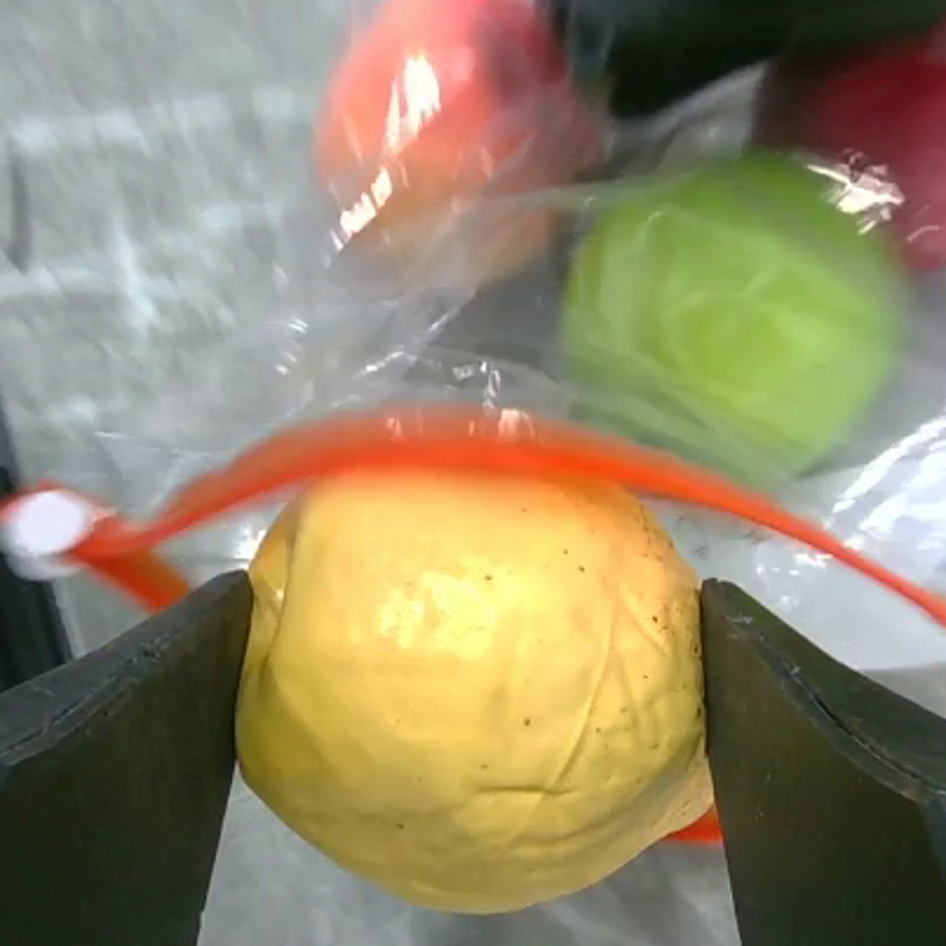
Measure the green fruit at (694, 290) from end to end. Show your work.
Actual size ≈ 8.0 cm
Endpoints: (581, 248), (893, 364)
Size in the image = sqrt((893 - 581)^2 + (364 - 248)^2) = 333 px
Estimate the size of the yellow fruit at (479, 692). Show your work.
Actual size ≈ 6.6 cm
Endpoints: (240, 692), (700, 692)
Size in the image = 700 - 240 = 460 px
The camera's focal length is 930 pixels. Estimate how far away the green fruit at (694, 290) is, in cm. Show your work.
Depth = focal length * actual size / size in the image = 930 * 8.0 / 333 = 22.3 cm
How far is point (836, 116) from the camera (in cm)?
22.2
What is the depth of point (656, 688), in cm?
12.6
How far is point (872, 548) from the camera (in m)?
0.249
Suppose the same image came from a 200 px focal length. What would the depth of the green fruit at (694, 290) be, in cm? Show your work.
Depth = focal length * actual size / size in the image = 200 * 8.0 / 333 = 4.8 cm
